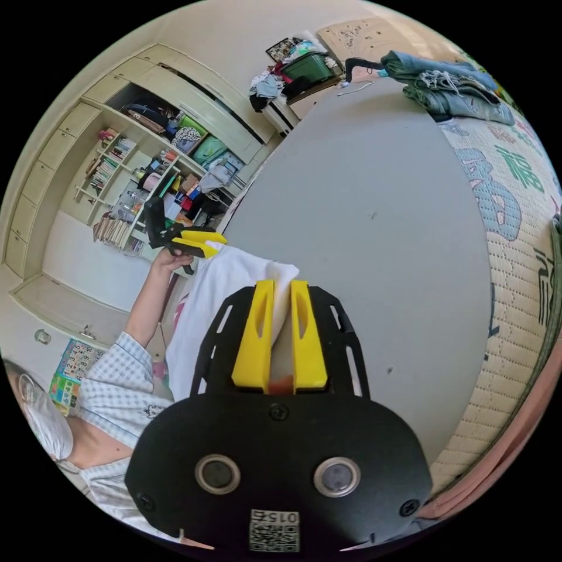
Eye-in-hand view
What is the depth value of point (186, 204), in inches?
It's about 69.0 inches away.
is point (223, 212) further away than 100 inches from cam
No.
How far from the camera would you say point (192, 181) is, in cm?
151.6 centimeters from the camera.
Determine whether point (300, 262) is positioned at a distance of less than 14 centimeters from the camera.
No.
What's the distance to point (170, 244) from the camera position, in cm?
Approximately 27.5 centimeters.
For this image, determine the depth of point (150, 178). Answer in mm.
1207 millimeters, roughly.
